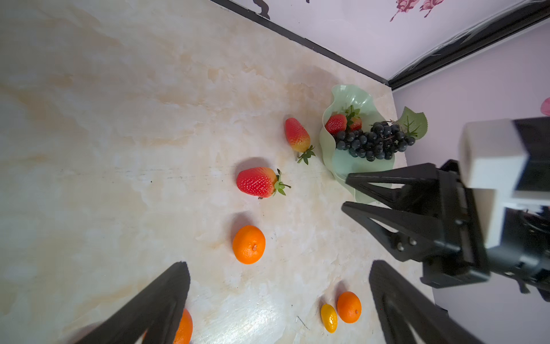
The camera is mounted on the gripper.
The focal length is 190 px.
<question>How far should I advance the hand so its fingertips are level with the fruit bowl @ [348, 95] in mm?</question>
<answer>347 millimetres.</answer>
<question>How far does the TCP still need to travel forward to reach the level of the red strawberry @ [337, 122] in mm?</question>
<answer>318 millimetres.</answer>
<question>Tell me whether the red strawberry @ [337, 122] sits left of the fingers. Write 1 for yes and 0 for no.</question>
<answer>0</answer>
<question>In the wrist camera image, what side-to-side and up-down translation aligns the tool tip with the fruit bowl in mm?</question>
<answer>149 millimetres to the right and 28 millimetres up.</answer>
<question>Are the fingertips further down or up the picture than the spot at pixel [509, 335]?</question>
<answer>Up.</answer>
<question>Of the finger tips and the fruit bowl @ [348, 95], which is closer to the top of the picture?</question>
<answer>The fruit bowl @ [348, 95].</answer>
